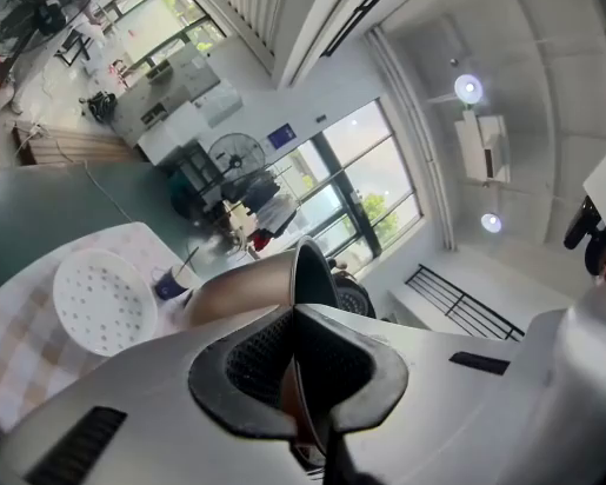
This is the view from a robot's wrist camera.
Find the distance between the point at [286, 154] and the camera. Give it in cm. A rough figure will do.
Estimated at 290 cm.

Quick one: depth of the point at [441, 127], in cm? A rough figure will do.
I'd say 312 cm.

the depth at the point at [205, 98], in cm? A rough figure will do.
I'd estimate 185 cm.

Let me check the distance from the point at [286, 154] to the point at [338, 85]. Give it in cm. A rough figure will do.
Roughly 175 cm.

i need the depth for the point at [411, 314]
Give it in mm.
Maybe 4206 mm.

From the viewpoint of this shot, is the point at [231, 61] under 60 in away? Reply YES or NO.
NO

